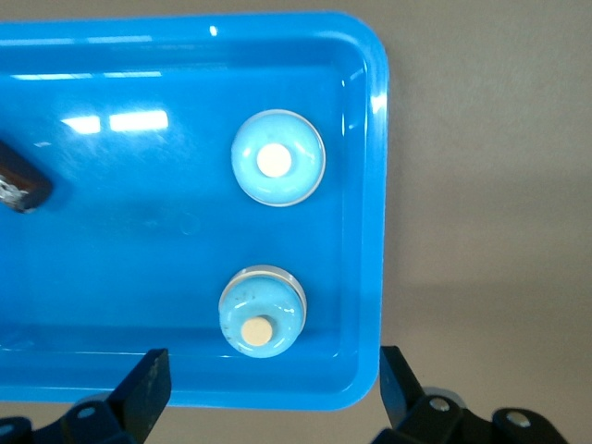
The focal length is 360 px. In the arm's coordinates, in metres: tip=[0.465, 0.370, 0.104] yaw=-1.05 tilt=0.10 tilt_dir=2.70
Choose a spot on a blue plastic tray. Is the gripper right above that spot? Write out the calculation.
Blue plastic tray: pixel (116, 272)
Going straight down, the gripper lands at: (291, 288)
Error right in the picture ≈ -0.138 m
Error up in the picture ≈ 0.004 m
Picture right, in the arm's axes = (cos(yaw), sin(yaw)) = (cos(-1.05), sin(-1.05)) = (0.498, -0.867)
Picture up, in the arm's axes = (-sin(yaw), cos(yaw)) = (0.867, 0.498)
Move = error right × picture right + error up × picture up = -0.138 × (0.498, -0.867) + 0.004 × (0.867, 0.498) = (-0.065, 0.122) m
Target = tip + move = (0.465, 0.370) + (-0.065, 0.122) = (0.400, 0.492) m
Length of the move = √((-0.065)² + 0.122²) = 0.138 m
Lined up (within 0.02 m)? 0.138 ≥ 0.02, so no
